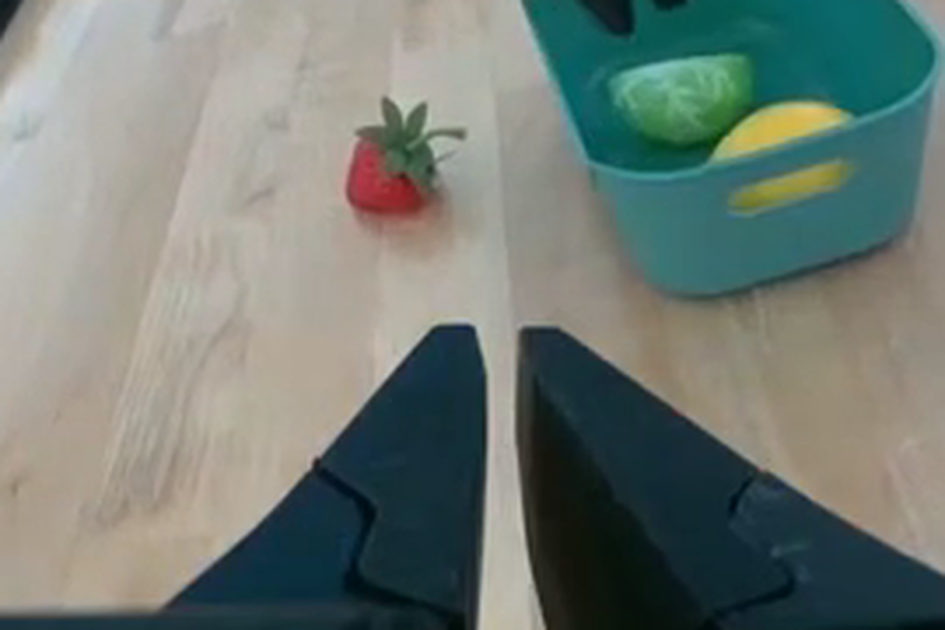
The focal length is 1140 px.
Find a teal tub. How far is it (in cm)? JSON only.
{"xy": [792, 5], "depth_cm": 40.1}
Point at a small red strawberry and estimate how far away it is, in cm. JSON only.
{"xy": [397, 159], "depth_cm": 40.9}
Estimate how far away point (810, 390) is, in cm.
30.7
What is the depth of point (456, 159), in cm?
43.9
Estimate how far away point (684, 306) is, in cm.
34.4
